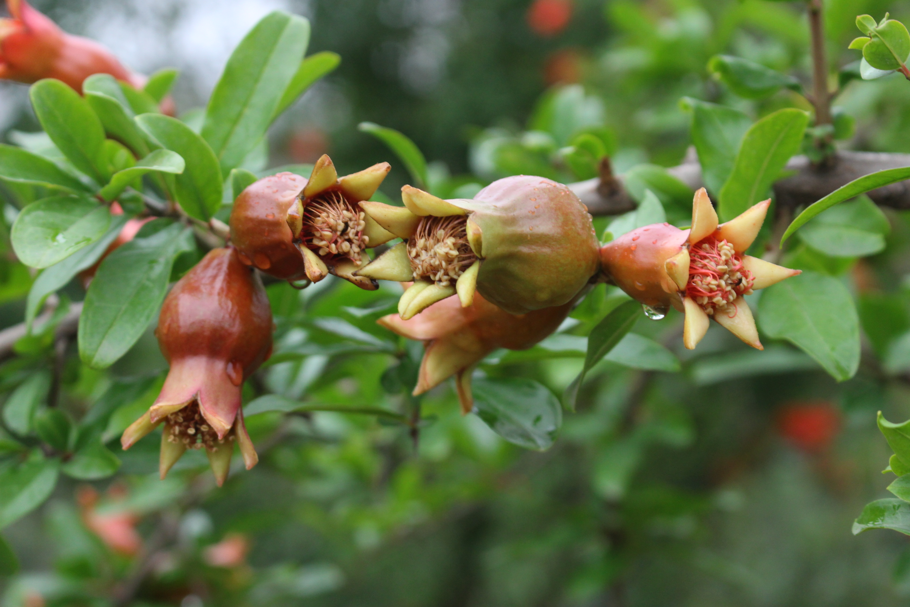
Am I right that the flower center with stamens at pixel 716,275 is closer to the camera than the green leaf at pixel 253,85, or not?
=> Yes
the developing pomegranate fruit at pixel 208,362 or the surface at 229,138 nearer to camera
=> The developing pomegranate fruit at pixel 208,362
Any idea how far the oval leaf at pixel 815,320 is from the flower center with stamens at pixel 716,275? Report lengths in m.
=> 0.068 meters
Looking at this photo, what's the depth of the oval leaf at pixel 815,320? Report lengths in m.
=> 0.239 meters
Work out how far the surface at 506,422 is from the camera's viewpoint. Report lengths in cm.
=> 24.6 centimeters
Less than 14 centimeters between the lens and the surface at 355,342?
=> No
